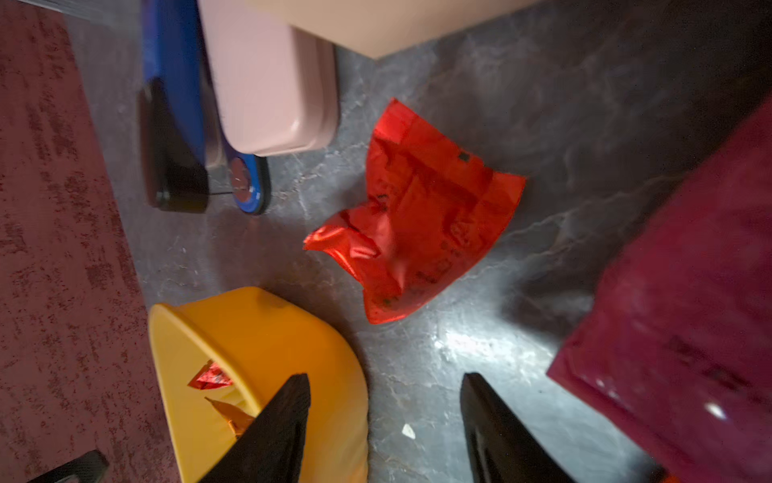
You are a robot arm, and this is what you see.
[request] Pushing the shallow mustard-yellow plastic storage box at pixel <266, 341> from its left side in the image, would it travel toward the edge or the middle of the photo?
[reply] The middle.
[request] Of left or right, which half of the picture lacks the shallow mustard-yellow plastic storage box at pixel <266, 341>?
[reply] Right.
